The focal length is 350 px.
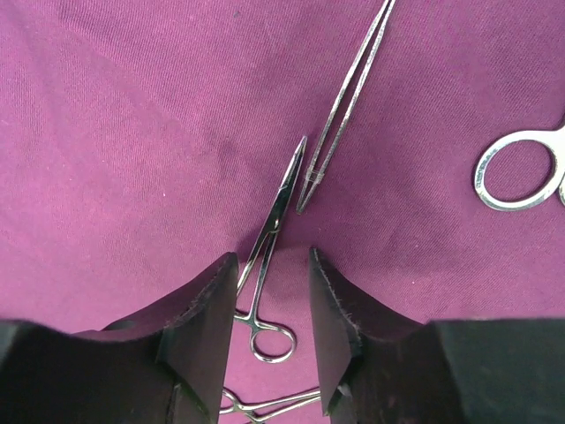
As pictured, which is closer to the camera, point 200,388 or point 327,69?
point 200,388

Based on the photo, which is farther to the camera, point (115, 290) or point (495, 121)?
point (115, 290)

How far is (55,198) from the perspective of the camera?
153 mm

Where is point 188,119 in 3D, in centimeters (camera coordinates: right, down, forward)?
(-3.4, -3.4, 12.5)

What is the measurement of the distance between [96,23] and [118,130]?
1.41 inches

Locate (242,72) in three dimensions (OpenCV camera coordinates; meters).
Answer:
(-0.014, -0.046, 0.113)

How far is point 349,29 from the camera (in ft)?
0.335

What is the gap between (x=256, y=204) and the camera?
13.7 cm

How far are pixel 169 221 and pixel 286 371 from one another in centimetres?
9.9

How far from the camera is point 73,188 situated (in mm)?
149

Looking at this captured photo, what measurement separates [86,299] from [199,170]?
10.7 centimetres

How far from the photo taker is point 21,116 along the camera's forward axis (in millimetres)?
136

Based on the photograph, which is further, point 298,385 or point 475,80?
point 298,385

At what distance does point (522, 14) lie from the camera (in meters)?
0.093

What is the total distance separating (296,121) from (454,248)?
0.247 feet

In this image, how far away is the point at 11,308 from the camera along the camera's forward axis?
0.650 feet

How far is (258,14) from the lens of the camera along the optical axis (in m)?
0.104
